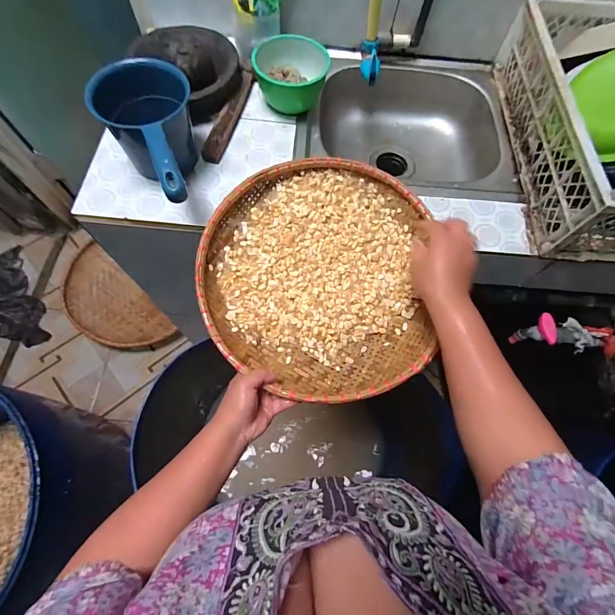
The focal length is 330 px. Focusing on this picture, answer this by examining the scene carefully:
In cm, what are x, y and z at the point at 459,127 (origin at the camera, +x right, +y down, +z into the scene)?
(35.3, -41.7, 77.4)

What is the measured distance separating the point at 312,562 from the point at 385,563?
6.6cm

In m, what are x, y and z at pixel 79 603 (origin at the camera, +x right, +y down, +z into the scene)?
(-0.161, 0.209, 0.236)

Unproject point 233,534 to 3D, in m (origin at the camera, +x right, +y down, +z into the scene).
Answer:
(-0.056, 0.173, 0.254)

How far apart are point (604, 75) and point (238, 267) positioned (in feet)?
2.18

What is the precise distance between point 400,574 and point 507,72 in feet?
2.96

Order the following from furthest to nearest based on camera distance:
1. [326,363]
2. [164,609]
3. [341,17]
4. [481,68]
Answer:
[481,68]
[341,17]
[326,363]
[164,609]

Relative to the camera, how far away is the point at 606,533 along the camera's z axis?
240 millimetres

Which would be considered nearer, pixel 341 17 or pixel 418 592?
pixel 418 592

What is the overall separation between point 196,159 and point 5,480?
107.0 cm

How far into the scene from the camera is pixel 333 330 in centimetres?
49.3

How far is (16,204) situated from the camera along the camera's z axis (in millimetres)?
1327

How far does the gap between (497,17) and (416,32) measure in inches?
6.17

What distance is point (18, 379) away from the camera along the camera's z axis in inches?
49.09

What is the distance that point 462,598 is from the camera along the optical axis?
0.649ft

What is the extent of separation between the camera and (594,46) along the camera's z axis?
0.60m

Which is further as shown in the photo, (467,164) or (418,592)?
(467,164)

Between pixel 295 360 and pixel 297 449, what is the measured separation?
76.7 cm

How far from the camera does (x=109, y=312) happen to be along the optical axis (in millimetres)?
1399

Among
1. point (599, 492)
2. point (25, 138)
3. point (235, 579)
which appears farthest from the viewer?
point (25, 138)

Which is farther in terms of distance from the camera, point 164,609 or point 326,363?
point 326,363

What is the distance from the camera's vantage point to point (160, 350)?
4.495 ft

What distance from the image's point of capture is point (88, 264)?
4.630 feet
